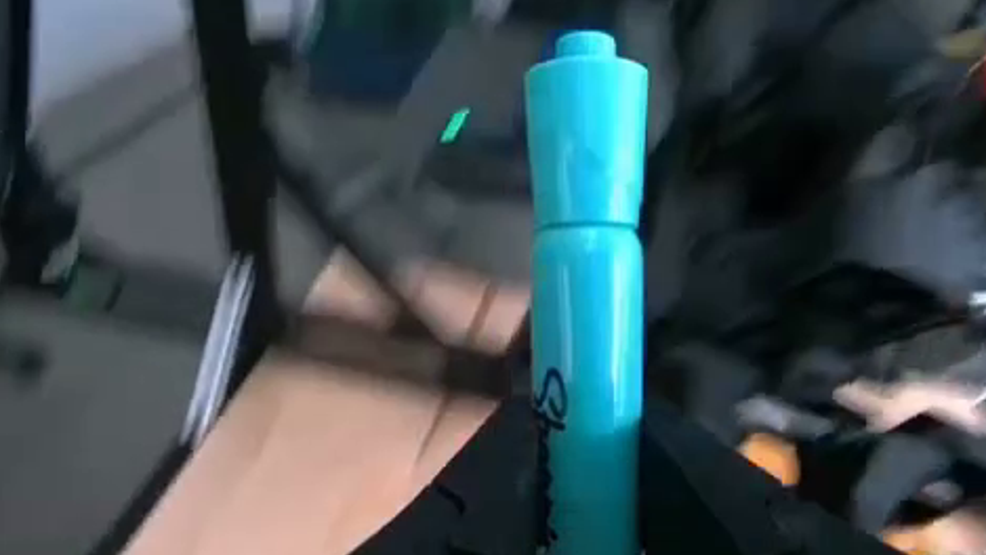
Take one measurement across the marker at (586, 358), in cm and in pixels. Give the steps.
True span ≈ 1.5 cm
Endpoints: (532, 358), (642, 358)
Apparent span = 642 − 532 = 110 px
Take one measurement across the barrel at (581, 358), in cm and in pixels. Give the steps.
True span ≈ 1.5 cm
Endpoints: (533, 358), (643, 358)
Apparent span = 643 − 533 = 110 px
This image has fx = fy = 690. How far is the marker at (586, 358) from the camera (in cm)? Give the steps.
Distance = focal length × true span ÷ apparent span = 690 × 1.5 ÷ 110 = 9.4 cm
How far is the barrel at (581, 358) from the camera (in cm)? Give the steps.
Distance = focal length × true span ÷ apparent span = 690 × 1.5 ÷ 110 = 9.4 cm
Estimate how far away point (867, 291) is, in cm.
22.1
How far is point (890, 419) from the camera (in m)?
0.23
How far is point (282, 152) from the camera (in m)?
0.56
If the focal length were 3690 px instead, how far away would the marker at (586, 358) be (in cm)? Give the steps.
Distance = focal length × true span ÷ apparent span = 3690 × 1.5 ÷ 110 = 50.3 cm
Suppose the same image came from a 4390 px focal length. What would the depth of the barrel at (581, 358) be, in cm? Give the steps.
Distance = focal length × true span ÷ apparent span = 4390 × 1.5 ÷ 110 = 59.9 cm
